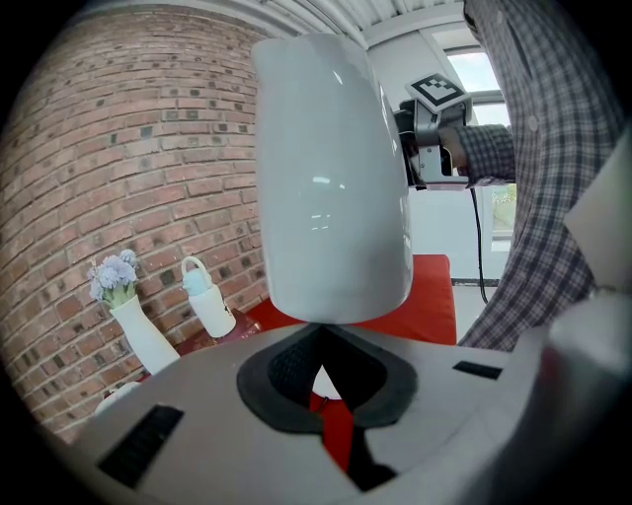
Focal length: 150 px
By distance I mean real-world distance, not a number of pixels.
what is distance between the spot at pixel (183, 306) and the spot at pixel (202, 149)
0.516 meters
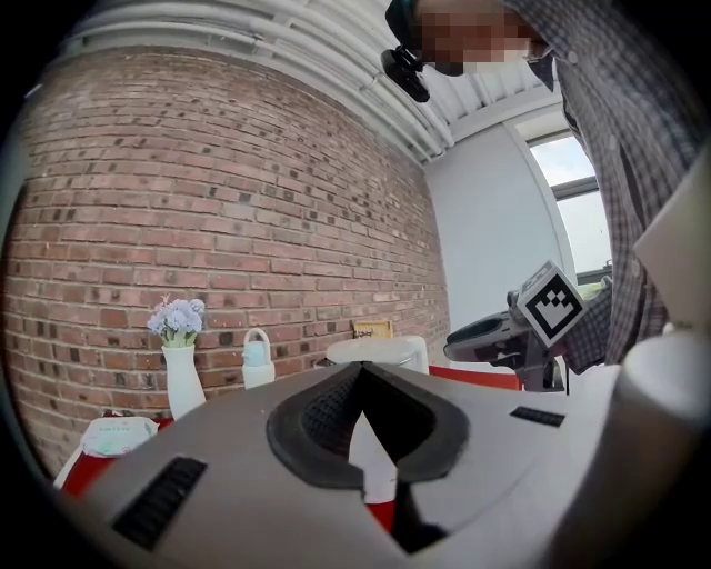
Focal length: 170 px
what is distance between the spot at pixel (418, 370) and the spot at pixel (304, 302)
0.447 meters
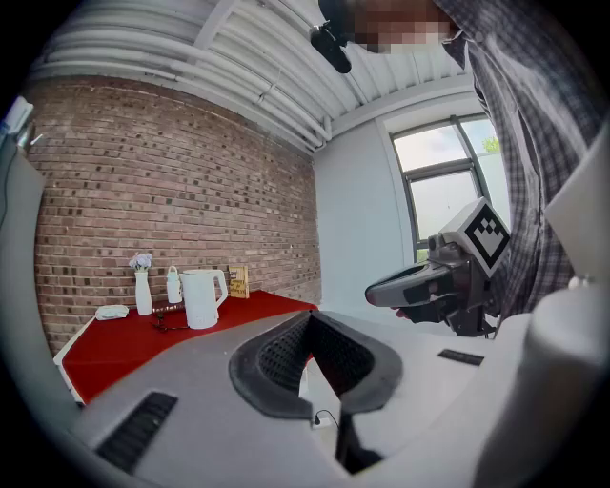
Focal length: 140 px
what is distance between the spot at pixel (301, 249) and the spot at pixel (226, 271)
0.887 meters
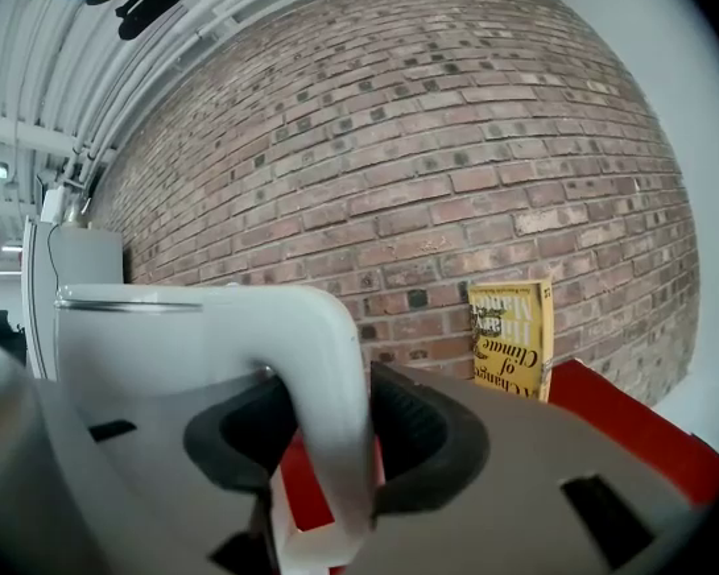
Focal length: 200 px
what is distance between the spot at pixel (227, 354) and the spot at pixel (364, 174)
0.462 meters
